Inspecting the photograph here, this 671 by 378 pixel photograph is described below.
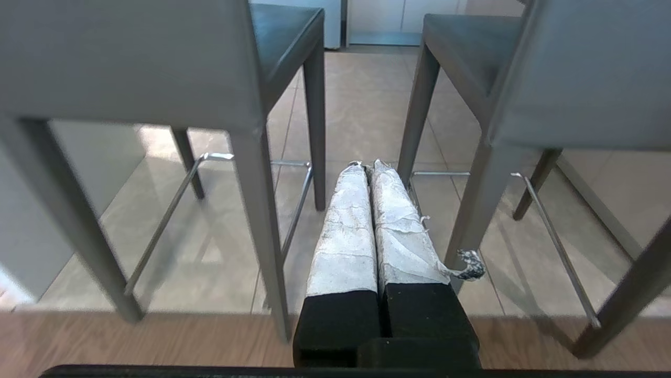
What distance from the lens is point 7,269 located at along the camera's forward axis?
0.703 m

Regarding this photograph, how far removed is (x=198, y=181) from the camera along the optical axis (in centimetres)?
101.2

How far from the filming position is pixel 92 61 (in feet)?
1.136

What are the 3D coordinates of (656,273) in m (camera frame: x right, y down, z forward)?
(0.518, 0.128, 0.542)

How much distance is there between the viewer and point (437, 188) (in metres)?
1.115

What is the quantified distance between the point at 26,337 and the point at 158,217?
0.388 m

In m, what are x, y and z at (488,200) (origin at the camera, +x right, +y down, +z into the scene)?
(0.200, 0.009, 0.445)

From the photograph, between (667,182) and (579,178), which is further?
(579,178)

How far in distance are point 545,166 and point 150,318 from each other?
104.6 cm

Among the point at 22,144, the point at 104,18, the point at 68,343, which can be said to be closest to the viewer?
the point at 104,18

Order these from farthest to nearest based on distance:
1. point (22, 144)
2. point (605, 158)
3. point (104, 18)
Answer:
1. point (605, 158)
2. point (22, 144)
3. point (104, 18)

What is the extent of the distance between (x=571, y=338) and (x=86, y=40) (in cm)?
100.0

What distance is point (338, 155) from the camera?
124.9 centimetres

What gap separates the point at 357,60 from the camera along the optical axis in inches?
76.45

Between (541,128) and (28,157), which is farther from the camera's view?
(28,157)

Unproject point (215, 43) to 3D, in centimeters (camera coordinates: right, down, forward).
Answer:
(-11.5, -14.3, 31.9)

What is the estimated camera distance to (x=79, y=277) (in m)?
0.828

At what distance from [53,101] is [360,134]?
3.508ft

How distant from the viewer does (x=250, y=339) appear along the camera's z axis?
0.734m

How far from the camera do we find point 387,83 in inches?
68.10

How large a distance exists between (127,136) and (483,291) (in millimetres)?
1164

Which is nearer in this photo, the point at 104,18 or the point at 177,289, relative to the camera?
the point at 104,18

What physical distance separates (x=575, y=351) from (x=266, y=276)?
68.4 centimetres
